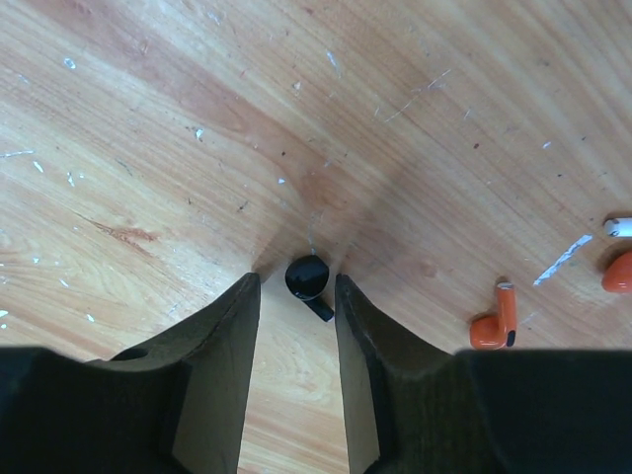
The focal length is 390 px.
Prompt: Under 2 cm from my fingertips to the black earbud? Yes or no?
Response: yes

